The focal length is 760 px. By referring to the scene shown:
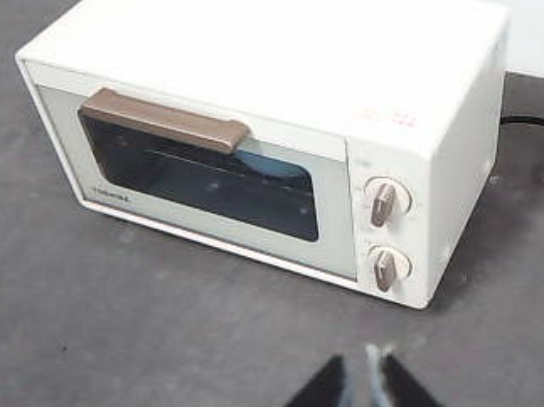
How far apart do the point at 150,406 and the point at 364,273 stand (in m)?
0.203

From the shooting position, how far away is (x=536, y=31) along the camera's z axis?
0.846 meters

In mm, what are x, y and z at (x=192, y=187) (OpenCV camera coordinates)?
(-68, -14, 669)

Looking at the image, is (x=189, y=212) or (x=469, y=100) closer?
(x=469, y=100)

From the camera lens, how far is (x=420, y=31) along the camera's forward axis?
2.014ft

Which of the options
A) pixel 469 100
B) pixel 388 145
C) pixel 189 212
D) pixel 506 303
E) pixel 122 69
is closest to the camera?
pixel 388 145

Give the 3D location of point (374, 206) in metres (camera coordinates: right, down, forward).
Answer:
(0.073, 0.002, 0.539)

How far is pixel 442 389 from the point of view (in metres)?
0.603

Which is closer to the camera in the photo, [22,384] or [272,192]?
[272,192]

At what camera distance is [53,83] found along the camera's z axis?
2.140 ft

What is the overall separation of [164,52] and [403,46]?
0.191 m

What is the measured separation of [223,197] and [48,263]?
0.204 meters

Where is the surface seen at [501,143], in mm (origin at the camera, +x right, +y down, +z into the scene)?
(250, -66, 809)

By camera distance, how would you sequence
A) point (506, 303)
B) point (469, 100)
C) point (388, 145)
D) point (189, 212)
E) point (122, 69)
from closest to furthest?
point (388, 145) < point (469, 100) < point (122, 69) < point (506, 303) < point (189, 212)

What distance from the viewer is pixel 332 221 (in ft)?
1.982

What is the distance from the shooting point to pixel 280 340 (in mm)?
657

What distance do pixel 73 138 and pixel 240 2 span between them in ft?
0.623

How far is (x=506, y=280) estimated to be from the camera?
67.4cm

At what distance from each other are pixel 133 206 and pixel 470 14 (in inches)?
13.86

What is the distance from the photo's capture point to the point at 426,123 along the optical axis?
52.7 centimetres

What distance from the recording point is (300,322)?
2.191 feet

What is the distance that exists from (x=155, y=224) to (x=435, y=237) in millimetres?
282

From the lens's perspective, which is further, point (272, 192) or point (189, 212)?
point (189, 212)
